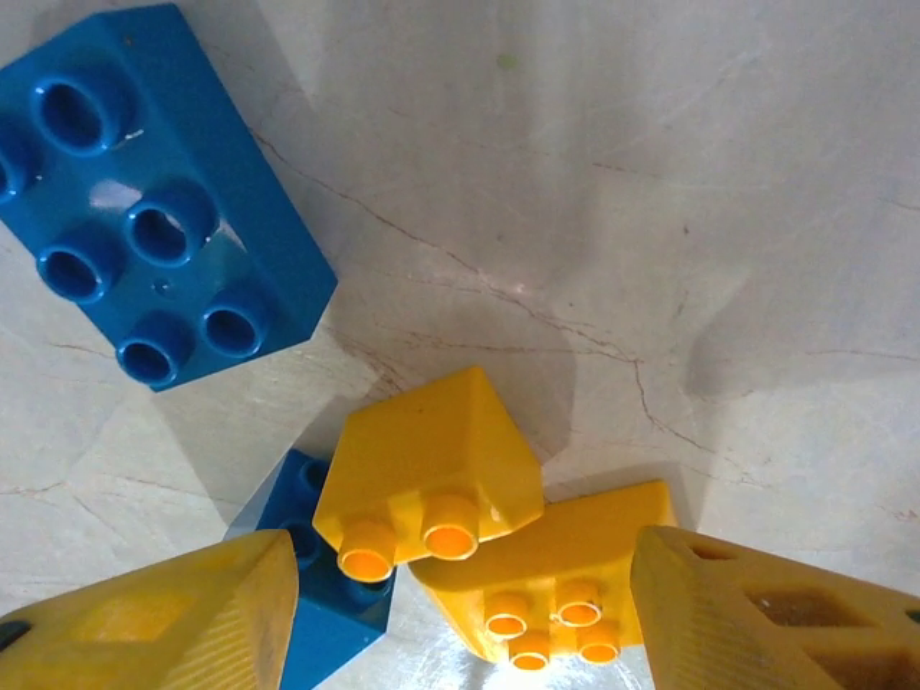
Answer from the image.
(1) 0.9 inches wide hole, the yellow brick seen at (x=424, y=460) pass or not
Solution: No.
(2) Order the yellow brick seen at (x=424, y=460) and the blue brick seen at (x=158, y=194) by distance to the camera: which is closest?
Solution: blue brick
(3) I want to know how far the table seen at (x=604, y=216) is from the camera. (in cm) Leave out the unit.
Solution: 9.2
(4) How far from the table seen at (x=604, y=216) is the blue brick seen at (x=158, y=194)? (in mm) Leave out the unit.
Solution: 66
